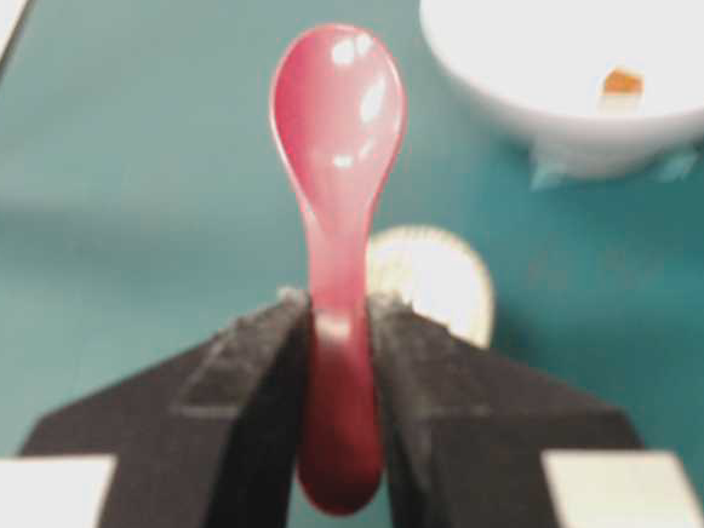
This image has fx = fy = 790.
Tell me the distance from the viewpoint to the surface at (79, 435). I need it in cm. Approximately 8.0 cm.
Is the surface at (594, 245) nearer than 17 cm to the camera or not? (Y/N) N
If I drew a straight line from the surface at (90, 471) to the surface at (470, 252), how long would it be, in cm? The distance is about 26.1 cm.
